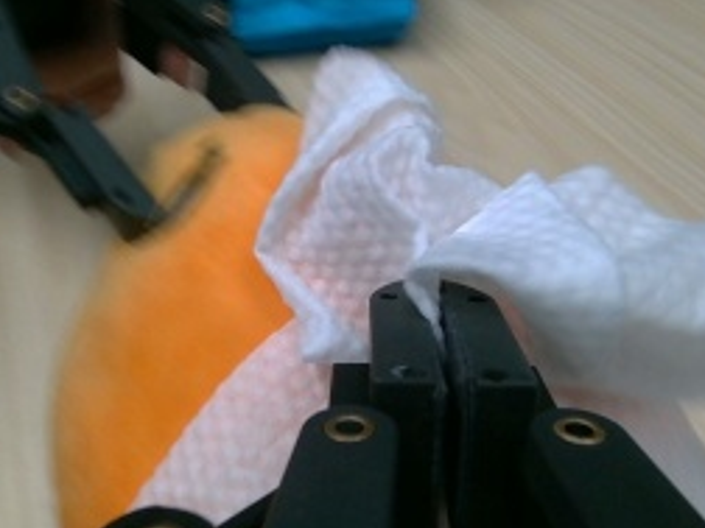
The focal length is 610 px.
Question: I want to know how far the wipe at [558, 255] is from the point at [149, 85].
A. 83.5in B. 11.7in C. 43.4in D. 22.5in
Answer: B

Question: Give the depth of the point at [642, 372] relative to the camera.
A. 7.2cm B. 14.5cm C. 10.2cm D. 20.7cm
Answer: C

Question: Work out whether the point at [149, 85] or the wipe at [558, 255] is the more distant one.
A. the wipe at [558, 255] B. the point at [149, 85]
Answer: B

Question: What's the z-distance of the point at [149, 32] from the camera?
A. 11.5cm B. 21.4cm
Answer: B

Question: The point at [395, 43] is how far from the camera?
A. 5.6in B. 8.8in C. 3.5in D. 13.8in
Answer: D

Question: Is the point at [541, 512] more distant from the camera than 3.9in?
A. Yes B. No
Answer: B

